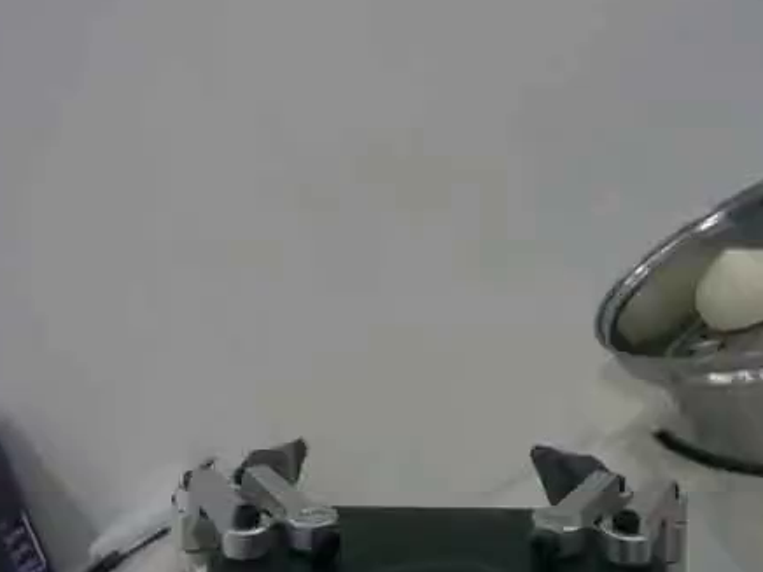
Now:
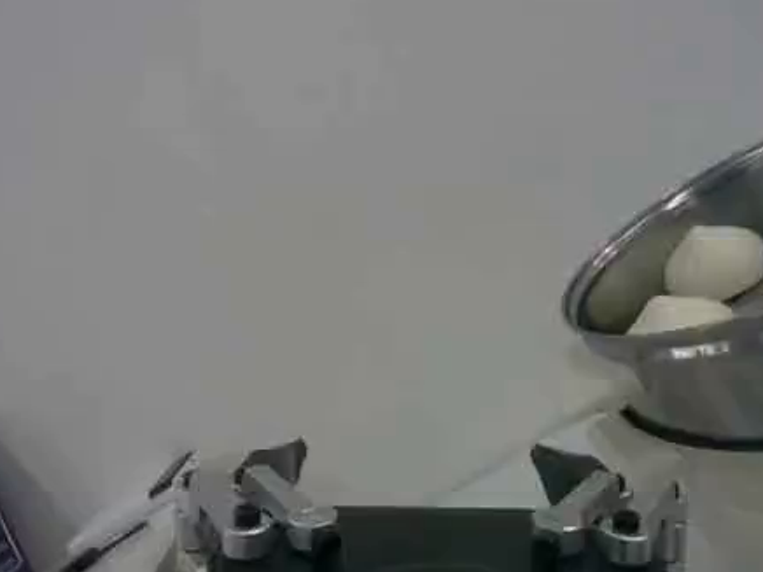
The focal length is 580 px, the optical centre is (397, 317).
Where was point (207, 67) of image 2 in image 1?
out of view
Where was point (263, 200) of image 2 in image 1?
[250, 45]
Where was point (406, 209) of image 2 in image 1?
[392, 58]
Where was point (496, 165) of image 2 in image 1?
[483, 15]
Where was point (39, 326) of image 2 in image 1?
[35, 166]
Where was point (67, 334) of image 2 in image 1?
[62, 176]
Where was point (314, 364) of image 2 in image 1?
[299, 212]
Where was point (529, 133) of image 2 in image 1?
out of view
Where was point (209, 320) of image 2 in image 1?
[198, 166]
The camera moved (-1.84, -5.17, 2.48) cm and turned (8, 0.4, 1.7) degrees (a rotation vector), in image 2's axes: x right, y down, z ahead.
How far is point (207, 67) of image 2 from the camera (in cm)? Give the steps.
Match in image 1: out of view, so can't triangulate
Depth by eye ≈ 41.9 cm
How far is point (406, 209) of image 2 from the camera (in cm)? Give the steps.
Match in image 1: (392, 58)
Lens distortion: small
Corrected for the turn = (392, 58) rotated by (-8, -0.4, -1.7) degrees = (382, 150)
Disparity in y = 150 - 209 = -59 px
Pixels from centre = 150 - 317 = -167 px
Depth = (focal length × move down - pixels from centre × move ahead) / disparity = (580 × (-5.17) - (-167) × 2.48) / (-59) = (-2998.6 - (-414.16)) / (-59) = -2584.44 / (-59) = 43.8 cm
